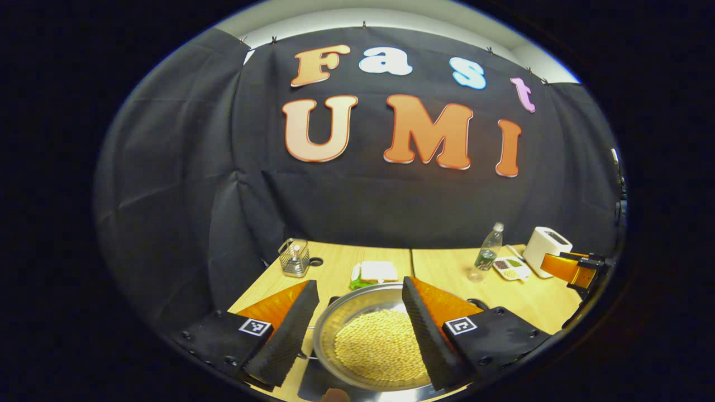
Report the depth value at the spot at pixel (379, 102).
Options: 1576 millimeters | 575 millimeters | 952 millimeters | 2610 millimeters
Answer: 575 millimeters
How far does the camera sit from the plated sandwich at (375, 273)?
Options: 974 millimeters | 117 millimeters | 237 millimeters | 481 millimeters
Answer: 481 millimeters
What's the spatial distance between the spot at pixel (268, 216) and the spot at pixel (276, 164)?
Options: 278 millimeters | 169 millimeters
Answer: 278 millimeters
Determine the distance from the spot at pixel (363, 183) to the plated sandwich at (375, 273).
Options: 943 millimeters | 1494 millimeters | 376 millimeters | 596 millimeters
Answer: 376 millimeters
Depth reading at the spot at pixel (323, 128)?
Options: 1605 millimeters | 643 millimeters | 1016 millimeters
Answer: 643 millimeters
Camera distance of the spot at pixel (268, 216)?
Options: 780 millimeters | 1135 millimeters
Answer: 780 millimeters
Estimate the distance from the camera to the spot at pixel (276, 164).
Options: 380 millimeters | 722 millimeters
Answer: 722 millimeters
